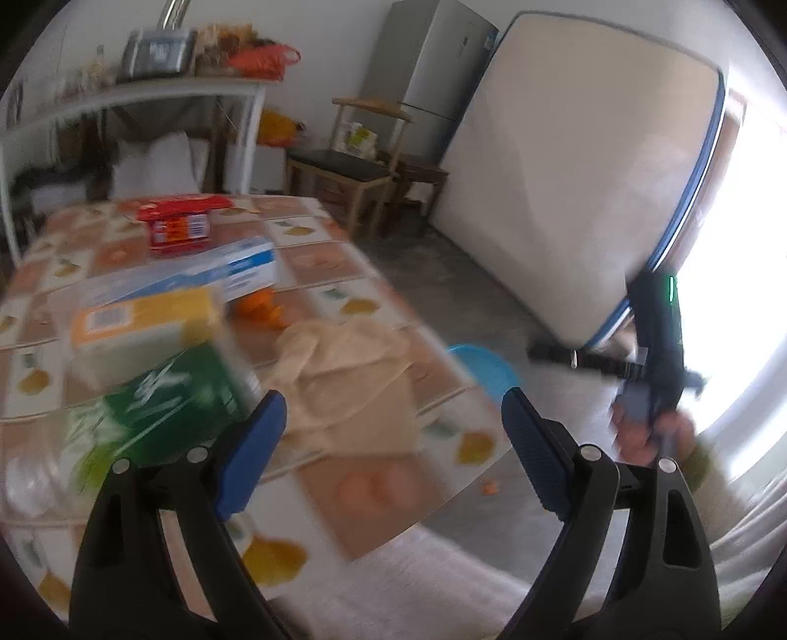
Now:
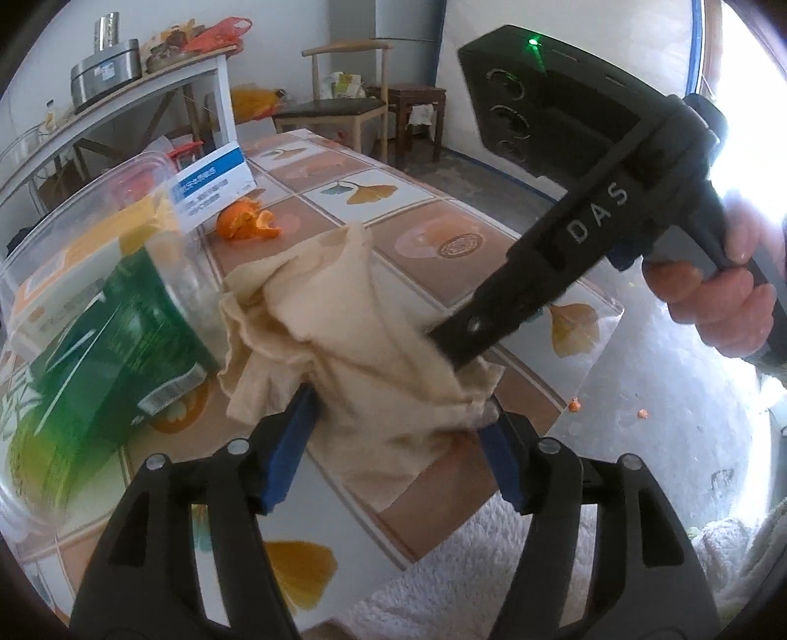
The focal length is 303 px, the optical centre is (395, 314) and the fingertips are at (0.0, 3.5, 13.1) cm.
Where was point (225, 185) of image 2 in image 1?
[255, 276]
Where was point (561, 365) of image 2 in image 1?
[458, 469]
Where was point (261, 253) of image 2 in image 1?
[272, 340]
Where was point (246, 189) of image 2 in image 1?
[269, 282]
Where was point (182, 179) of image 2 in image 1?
[225, 264]
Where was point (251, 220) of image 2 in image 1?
[266, 308]
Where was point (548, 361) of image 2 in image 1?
[448, 465]
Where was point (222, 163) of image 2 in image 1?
[257, 258]
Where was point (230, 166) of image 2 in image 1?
[263, 261]
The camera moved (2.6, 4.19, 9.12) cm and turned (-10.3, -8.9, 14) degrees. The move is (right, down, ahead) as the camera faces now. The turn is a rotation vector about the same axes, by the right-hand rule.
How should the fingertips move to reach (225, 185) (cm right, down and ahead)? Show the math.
In image 1: (255, 276)
Lens distortion: too large to triangulate
Estimated depth ≈ 19.2 cm
Right of the camera ≈ -13.1 cm
Down from the camera ≈ -9.9 cm
From the fingertips = (right, down, depth) − fingertips = (-13.1, -9.9, 19.2) − (0.0, 3.5, 13.1) = (-13.1, -13.4, 6.1) cm
Would closing now pinch that exact spot? no
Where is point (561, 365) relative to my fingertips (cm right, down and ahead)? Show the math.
In image 1: (458, 469)
Lens distortion: too large to triangulate
Estimated depth ≈ 13.8 cm
Right of the camera ≈ 8.6 cm
Down from the camera ≈ 2.6 cm
From the fingertips = (right, down, depth) − fingertips = (8.6, 2.6, 13.8) − (0.0, 3.5, 13.1) = (8.6, -0.9, 0.7) cm
Would closing now pinch that exact spot? no
